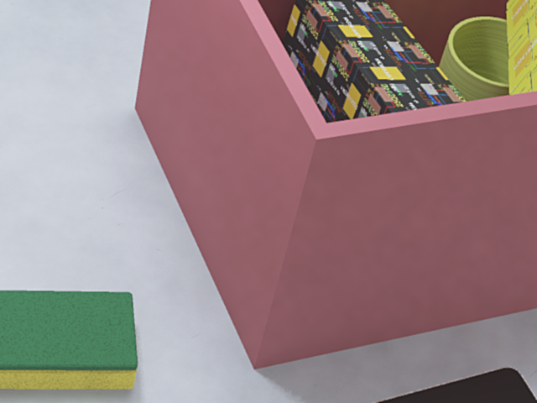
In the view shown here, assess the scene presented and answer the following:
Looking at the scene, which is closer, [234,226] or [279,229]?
[279,229]

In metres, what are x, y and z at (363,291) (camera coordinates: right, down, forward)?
(0.063, 0.060, 1.011)

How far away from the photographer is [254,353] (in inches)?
40.35

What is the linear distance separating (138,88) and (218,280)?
7.33 inches

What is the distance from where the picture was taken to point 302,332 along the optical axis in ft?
3.344

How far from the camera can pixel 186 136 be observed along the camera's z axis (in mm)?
1082

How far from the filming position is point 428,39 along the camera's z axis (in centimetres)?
123.9

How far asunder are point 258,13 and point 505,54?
12.34 inches

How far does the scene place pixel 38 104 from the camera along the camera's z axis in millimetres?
1170

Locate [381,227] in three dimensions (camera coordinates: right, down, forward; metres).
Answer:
(0.071, 0.016, 0.963)

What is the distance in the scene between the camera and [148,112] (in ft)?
3.785

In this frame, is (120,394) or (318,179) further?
(120,394)

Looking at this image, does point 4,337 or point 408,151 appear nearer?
point 408,151

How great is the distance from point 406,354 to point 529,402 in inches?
3.56

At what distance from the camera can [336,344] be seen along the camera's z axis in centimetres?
104.7

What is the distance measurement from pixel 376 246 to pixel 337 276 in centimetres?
3.3

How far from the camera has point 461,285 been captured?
1.052 m

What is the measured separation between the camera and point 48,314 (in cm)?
99.9

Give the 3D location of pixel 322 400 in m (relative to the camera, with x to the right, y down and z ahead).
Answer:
(0.036, 0.133, 1.024)

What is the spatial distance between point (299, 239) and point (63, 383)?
7.28 inches

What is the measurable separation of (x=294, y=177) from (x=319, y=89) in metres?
0.200
